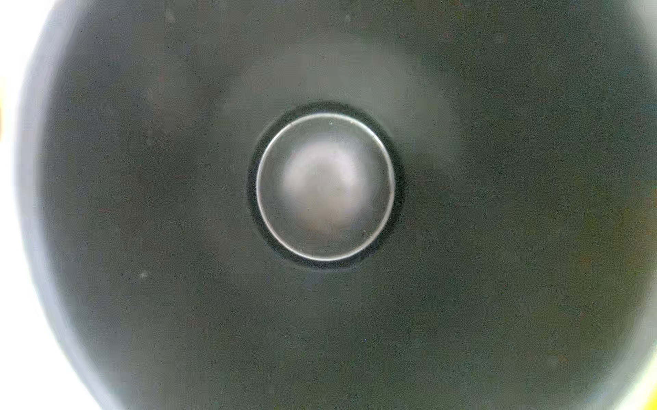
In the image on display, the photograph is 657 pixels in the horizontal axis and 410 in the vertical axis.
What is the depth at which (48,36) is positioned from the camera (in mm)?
56

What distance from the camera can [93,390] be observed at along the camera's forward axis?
6.1 cm

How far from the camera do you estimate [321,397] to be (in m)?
0.059

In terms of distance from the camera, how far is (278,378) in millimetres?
85

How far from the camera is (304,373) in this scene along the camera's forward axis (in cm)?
6.7

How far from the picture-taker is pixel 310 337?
8.2cm

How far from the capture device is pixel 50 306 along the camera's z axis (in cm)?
6.2

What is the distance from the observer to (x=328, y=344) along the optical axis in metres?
0.102

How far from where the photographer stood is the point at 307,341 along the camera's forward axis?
0.263 ft
